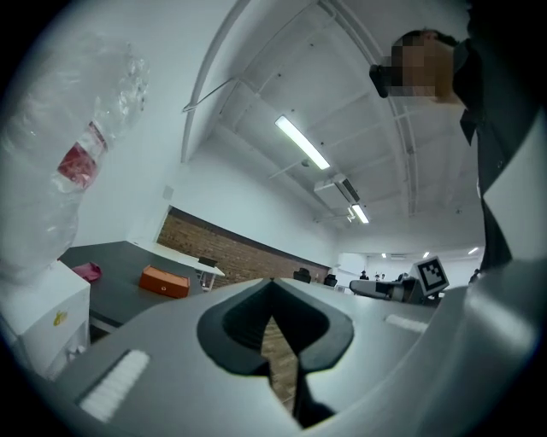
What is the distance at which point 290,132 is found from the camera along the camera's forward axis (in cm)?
164.0

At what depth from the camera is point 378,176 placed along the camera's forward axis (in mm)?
2359

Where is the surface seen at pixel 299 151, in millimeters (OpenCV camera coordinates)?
(578, -1331, 2394)

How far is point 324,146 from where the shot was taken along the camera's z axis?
2.135 meters

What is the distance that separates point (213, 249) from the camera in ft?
7.427

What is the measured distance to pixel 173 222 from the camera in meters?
1.897

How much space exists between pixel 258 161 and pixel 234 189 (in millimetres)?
859

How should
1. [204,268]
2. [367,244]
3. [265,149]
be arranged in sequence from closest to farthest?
1. [204,268]
2. [265,149]
3. [367,244]

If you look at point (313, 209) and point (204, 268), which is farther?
point (313, 209)

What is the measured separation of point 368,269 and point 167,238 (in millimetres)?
6759

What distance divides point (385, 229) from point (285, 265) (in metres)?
3.537

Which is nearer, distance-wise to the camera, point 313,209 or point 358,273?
point 313,209

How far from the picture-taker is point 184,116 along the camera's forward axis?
0.916m

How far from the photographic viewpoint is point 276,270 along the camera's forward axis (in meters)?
3.079

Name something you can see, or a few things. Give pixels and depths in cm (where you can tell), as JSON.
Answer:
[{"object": "pink packet", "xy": [86, 272]}, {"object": "orange box", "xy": [164, 282], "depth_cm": 45.7}]

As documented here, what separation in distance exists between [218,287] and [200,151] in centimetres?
262.2

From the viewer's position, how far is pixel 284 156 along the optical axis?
261.4 centimetres

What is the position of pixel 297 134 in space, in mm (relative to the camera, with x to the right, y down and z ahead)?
(386, -1190, 1637)
